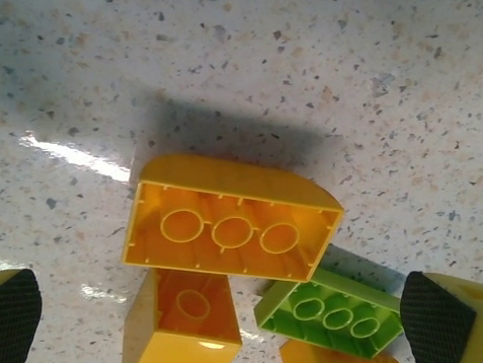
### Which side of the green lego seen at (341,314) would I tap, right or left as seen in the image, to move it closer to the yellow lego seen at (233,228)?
Right.

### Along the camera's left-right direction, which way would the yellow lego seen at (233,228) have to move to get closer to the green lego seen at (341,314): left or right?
Right.

